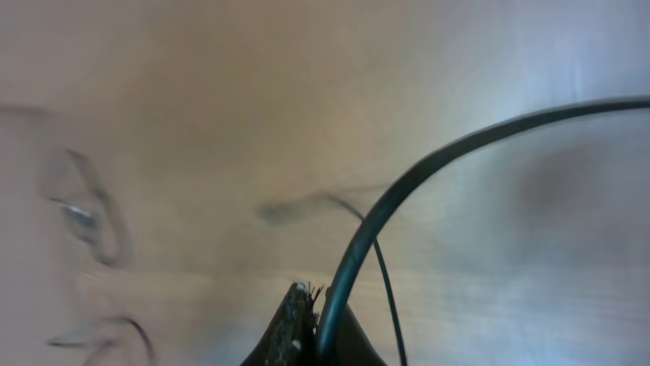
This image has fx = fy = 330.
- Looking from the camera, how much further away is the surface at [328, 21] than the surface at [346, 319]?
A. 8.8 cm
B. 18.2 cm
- B. 18.2 cm
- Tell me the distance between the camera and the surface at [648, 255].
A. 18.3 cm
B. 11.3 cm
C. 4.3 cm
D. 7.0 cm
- A. 18.3 cm
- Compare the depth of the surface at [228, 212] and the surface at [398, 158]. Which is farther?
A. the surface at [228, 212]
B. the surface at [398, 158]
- A. the surface at [228, 212]
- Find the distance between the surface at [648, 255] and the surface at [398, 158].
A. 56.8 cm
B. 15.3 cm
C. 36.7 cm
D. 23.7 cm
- B. 15.3 cm
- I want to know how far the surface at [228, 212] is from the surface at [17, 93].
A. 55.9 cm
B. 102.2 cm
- A. 55.9 cm
